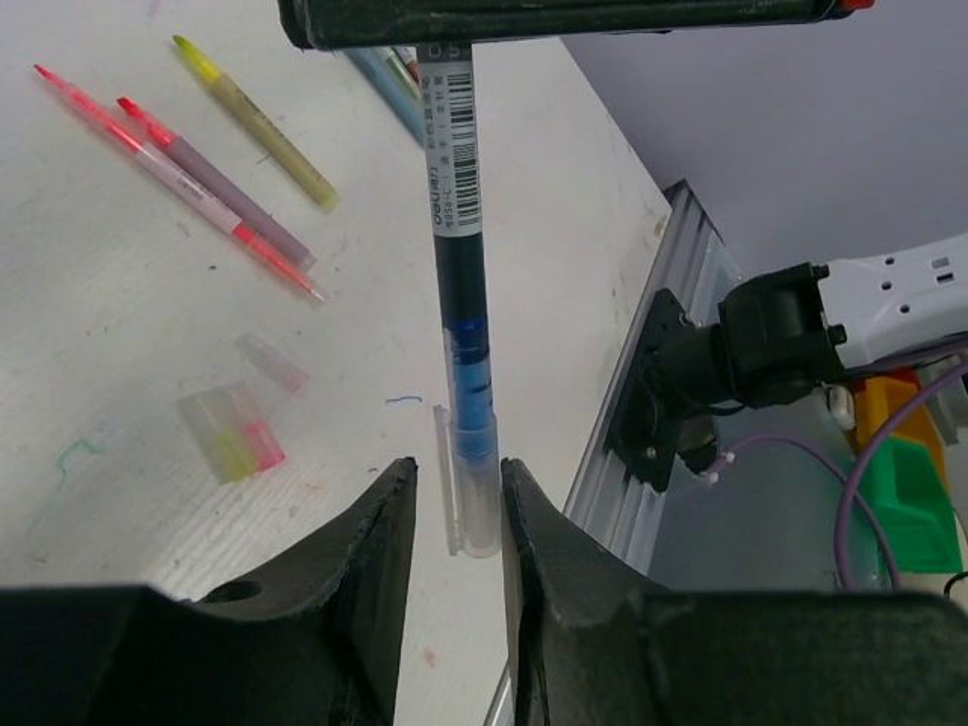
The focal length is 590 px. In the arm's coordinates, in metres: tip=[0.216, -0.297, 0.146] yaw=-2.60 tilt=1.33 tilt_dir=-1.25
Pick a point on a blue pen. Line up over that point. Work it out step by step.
Blue pen: pixel (445, 64)
Going straight down, the gripper lands at: (248, 525)
Offset right in the picture ~ -0.052 m (measured parallel to the ground, though from here the point appears right of the landing spot)
Offset up in the picture ~ 0.046 m
Picture right, in the arm's axes = (cos(yaw), sin(yaw)) = (cos(-2.60), sin(-2.60)) = (-0.857, -0.516)
Picture up, in the arm's axes = (-sin(yaw), cos(yaw)) = (0.516, -0.857)
Move = offset right * picture right + offset up * picture up = -0.052 * (-0.857, -0.516) + 0.046 * (0.516, -0.857) = (0.068, -0.013) m
Goal = tip + move = (0.216, -0.297) + (0.068, -0.013) = (0.284, -0.310) m
Distance to move = sqrt(0.068**2 + (-0.013)**2) = 0.069 m
Lined up before moving (within 0.02 m)? 0.069 >= 0.02, so no
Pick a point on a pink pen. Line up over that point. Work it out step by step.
Pink pen: pixel (148, 158)
Going straight down, the gripper lands at: (248, 525)
Offset right in the picture ~ -0.070 m
Offset up in the picture ~ 0.148 m
Picture right, in the arm's axes = (cos(yaw), sin(yaw)) = (cos(-2.60), sin(-2.60)) = (-0.857, -0.516)
Picture up, in the arm's axes = (-sin(yaw), cos(yaw)) = (0.516, -0.857)
Move = offset right * picture right + offset up * picture up = -0.070 * (-0.857, -0.516) + 0.148 * (0.516, -0.857) = (0.136, -0.091) m
Goal = tip + move = (0.216, -0.297) + (0.136, -0.091) = (0.352, -0.388) m
Distance to move = sqrt(0.136**2 + (-0.091)**2) = 0.164 m
Lined up before moving (within 0.02 m)? 0.164 >= 0.02, so no
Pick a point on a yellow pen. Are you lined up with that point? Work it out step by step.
Yellow pen: pixel (223, 89)
Going straight down, the gripper lands at: (248, 525)
Offset right in the picture ~ -0.049 m
Offset up in the picture ~ 0.204 m
Picture right, in the arm's axes = (cos(yaw), sin(yaw)) = (cos(-2.60), sin(-2.60)) = (-0.857, -0.516)
Picture up, in the arm's axes = (-sin(yaw), cos(yaw)) = (0.516, -0.857)
Move = offset right * picture right + offset up * picture up = -0.049 * (-0.857, -0.516) + 0.204 * (0.516, -0.857) = (0.147, -0.150) m
Goal = tip + move = (0.216, -0.297) + (0.147, -0.150) = (0.363, -0.447) m
Distance to move = sqrt(0.147**2 + (-0.150)**2) = 0.210 m
Lined up (within 0.02 m)? 0.210 >= 0.02, so no
